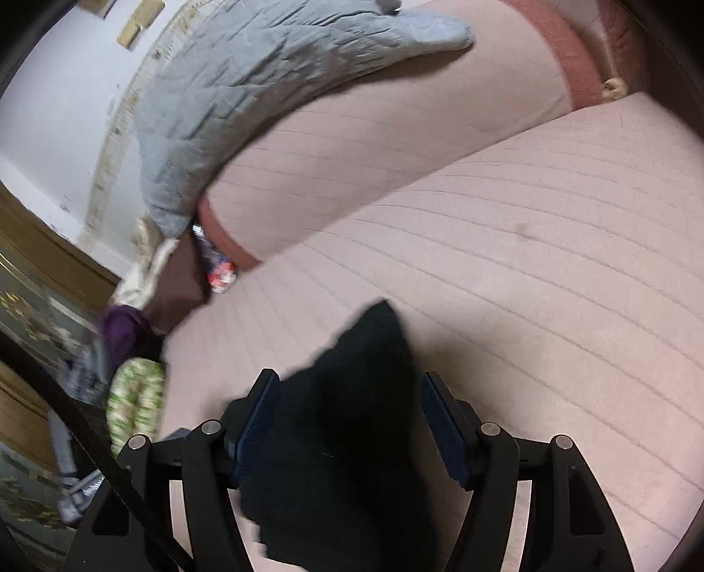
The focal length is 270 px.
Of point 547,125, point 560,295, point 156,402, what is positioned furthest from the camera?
point 156,402

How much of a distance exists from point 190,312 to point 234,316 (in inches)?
8.08

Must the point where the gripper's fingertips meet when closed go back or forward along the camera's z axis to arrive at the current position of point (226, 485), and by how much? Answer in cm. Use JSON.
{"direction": "back", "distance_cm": 7.0}

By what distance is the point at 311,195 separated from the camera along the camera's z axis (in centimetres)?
38.1

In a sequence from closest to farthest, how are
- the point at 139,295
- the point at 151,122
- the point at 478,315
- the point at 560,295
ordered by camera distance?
the point at 560,295
the point at 478,315
the point at 151,122
the point at 139,295

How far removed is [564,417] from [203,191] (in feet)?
1.954

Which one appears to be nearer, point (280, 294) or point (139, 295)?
point (280, 294)

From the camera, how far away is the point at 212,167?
38.3cm

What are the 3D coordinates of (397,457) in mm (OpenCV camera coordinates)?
(33, 107, 162)

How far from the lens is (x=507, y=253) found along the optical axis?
19.0 centimetres

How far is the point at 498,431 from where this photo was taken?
6.9cm

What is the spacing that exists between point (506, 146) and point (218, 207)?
47.3 centimetres

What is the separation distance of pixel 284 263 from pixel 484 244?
314mm

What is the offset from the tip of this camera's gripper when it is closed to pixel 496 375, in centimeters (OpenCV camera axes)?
(9.7, 1.2, 2.7)

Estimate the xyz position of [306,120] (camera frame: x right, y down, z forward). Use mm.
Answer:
(-58, -250, 309)

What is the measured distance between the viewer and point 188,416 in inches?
15.03

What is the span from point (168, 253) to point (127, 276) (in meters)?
0.291

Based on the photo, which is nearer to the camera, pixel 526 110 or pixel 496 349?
pixel 496 349

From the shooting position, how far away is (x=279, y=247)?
0.466 meters

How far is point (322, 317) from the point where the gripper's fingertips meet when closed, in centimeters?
16.7

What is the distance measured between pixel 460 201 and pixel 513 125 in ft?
0.515

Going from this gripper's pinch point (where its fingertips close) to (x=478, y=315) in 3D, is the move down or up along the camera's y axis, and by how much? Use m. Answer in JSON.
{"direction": "up", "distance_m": 0.026}

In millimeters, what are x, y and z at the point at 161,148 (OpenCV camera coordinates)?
(-338, -277, 341)

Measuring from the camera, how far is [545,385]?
0.130m

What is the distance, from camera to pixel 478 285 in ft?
0.644

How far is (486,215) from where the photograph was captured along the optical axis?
0.729 ft
